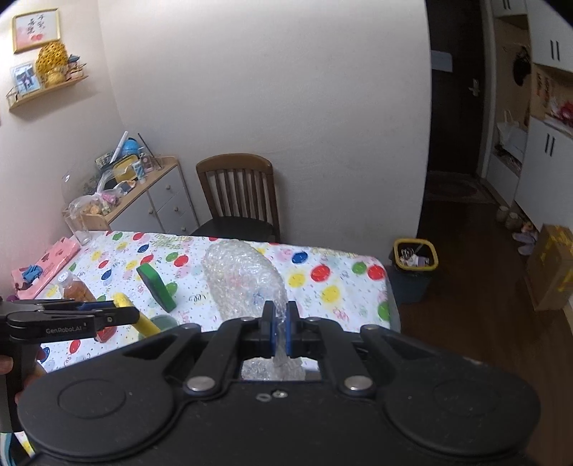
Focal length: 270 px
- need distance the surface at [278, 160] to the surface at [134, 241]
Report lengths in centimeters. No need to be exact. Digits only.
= 75
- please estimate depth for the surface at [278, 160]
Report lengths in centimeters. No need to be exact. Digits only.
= 122
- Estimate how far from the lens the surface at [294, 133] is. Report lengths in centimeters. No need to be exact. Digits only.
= 112
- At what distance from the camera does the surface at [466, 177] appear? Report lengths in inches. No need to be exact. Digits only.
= 90
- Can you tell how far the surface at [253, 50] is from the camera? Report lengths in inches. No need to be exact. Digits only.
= 36
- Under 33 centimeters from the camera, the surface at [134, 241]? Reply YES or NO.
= NO
